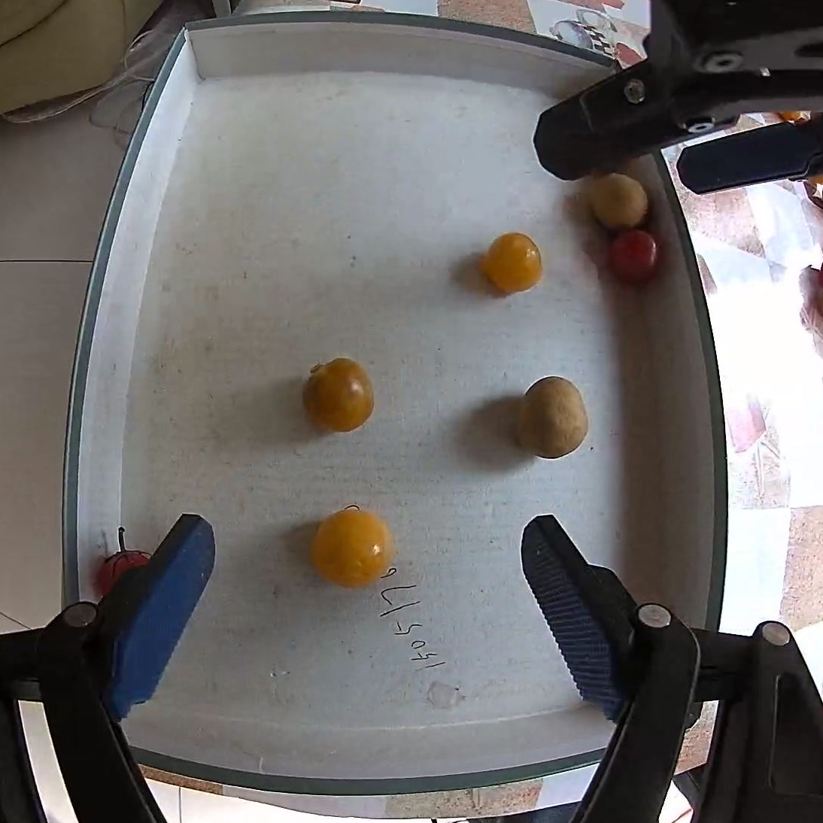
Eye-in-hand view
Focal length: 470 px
* **the yellow fruit at <352, 542> width:** 0.9 inches.
* **the red tomato at <632, 253> distance from viewpoint:** 6.0 inches.
* **farther one between the shallow white tray and the yellow fruit at <352, 542>:** The shallow white tray.
